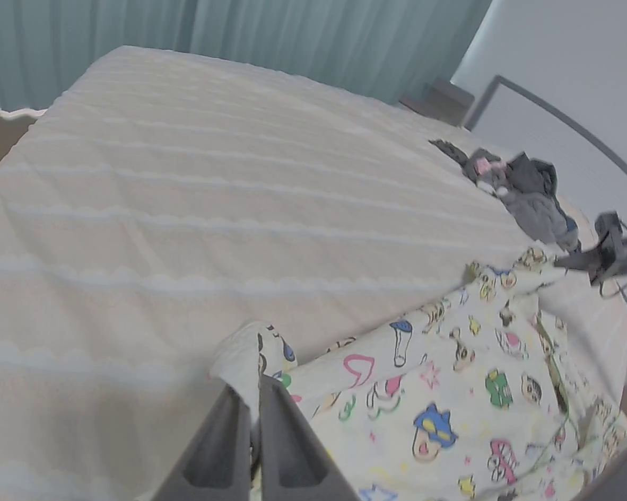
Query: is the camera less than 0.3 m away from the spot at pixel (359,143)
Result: no
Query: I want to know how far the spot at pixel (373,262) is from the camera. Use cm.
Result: ~32.9 cm
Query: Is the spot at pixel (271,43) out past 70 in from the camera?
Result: no
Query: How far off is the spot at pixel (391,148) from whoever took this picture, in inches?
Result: ~27.1 in
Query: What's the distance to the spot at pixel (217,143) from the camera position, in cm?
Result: ~38.9 cm
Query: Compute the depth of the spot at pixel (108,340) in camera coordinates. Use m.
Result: ~0.151 m
